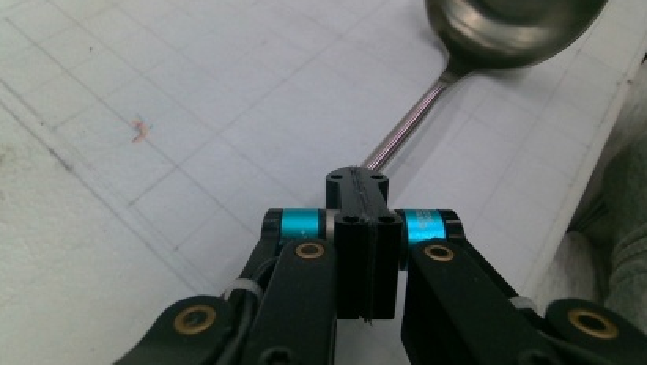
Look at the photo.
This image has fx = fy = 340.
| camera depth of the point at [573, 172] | 5.4 in |
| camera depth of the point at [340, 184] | 3.5 in |
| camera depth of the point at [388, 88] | 5.9 in |
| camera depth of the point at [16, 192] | 4.5 in |
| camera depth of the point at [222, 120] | 5.3 in |
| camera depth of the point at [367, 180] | 3.6 in |
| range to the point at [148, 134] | 5.1 in |
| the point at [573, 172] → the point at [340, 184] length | 4.2 in |
